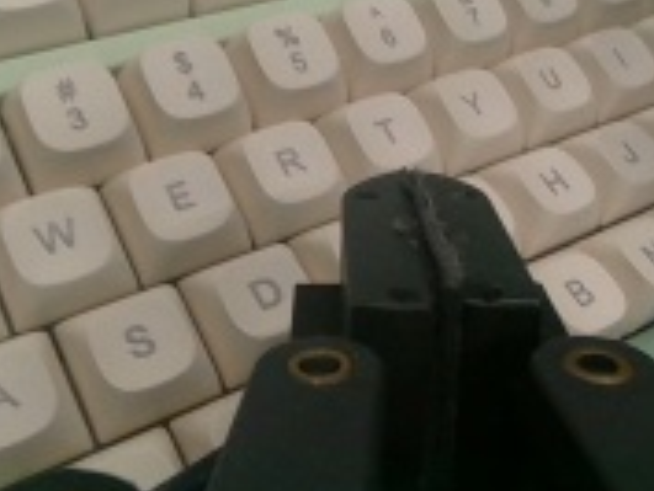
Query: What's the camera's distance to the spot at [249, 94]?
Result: 13.4 centimeters
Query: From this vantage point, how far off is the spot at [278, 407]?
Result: 6.6 centimeters
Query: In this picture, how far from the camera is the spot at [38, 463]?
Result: 10.0 centimeters
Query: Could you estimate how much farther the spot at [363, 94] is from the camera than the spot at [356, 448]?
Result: 8.0 centimeters
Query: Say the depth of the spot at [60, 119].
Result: 11.8 centimeters
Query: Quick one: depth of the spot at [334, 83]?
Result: 13.6 centimeters
